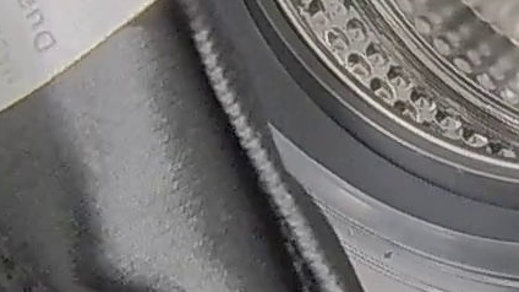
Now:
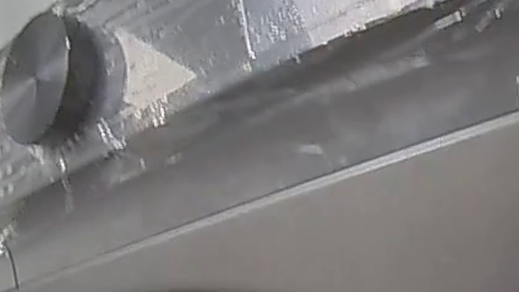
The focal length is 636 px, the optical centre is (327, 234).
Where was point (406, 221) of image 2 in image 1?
out of view
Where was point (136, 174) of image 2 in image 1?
out of view
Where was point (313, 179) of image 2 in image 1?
out of view
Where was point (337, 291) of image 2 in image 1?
out of view
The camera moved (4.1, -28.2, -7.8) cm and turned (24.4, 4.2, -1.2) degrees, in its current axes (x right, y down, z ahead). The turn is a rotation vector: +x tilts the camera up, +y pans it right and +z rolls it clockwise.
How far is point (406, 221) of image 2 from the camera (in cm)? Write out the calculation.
In image 1: out of view, so can't triangulate
Depth by eye ≈ 20.1 cm
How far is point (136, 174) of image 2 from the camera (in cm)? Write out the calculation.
In image 1: out of view, so can't triangulate
Depth by eye ≈ 25.3 cm
